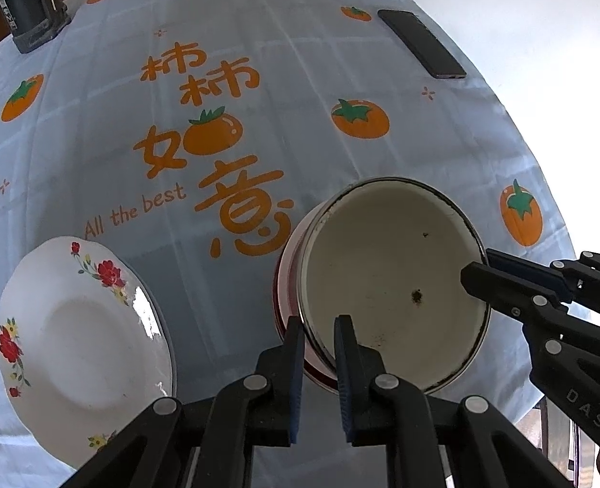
distance between the persimmon-print tablecloth seen at (x=265, y=62) and the floral plate seen at (x=83, y=350)	33.2 centimetres
the spot at (x=115, y=428) z-depth	15.5 centimetres
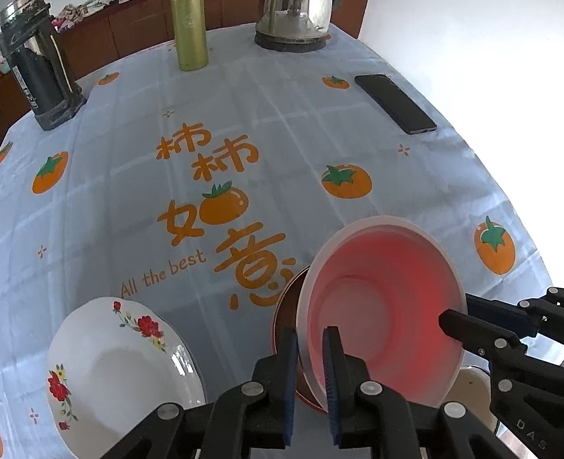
distance between the persimmon-print tablecloth seen at (x=259, y=135) and the pink translucent bowl seen at (x=375, y=309)	27.3 centimetres
the pink translucent bowl seen at (x=375, y=309) z-depth	17.4 centimetres
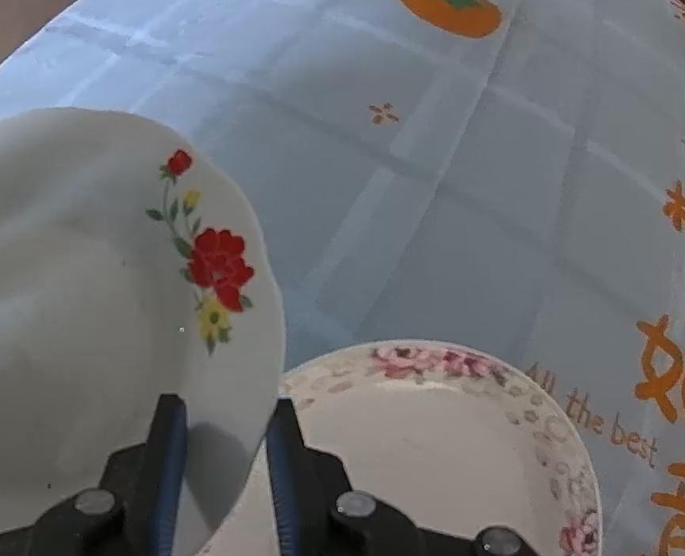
distance between the spot at (x=564, y=283) and the pink-rimmed plate seen at (x=433, y=477)	13.3 centimetres
the spot at (x=98, y=317) z-depth	13.9 centimetres
